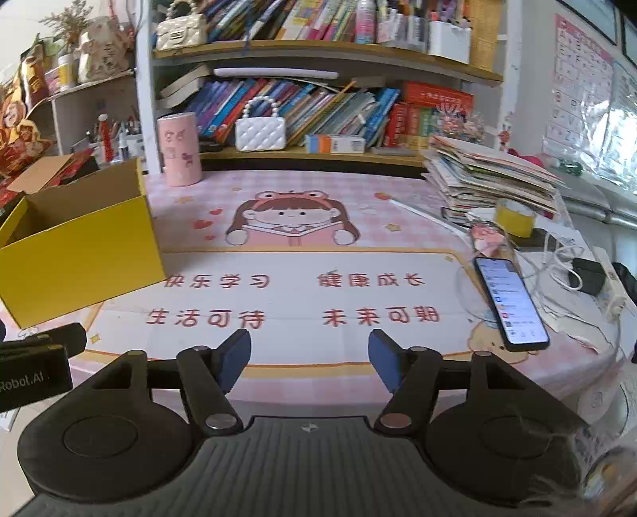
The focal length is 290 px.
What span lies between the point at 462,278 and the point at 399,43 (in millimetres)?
562

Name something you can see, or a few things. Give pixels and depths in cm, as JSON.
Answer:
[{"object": "box", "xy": [80, 254], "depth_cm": 27.2}, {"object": "lit phone", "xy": [511, 302], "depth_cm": 32.4}, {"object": "white quilted bag", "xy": [261, 133], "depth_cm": 69.4}, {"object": "pink cylinder", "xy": [179, 149], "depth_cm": 58.2}, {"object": "yellow tape roll", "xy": [513, 216], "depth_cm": 45.6}]

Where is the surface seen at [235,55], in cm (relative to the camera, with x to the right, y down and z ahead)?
(-19.1, -55.3, 63.1)

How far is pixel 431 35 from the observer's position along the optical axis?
519mm

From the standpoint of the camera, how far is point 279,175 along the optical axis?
0.69 meters

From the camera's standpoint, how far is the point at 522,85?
0.80 metres

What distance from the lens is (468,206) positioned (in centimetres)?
55.9

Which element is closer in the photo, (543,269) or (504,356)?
(504,356)

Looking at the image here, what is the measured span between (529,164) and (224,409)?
81.1cm

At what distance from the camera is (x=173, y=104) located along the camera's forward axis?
654 mm

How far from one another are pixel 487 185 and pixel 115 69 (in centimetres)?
96.6

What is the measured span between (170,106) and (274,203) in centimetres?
44.1

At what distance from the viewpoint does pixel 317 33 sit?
59.4 cm

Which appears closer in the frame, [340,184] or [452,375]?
[452,375]

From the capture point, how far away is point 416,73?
0.76 m

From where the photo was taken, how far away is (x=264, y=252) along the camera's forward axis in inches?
16.63

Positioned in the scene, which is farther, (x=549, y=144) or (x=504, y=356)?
(x=549, y=144)

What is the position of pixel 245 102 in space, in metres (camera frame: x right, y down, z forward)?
(-0.167, -0.433, 0.699)
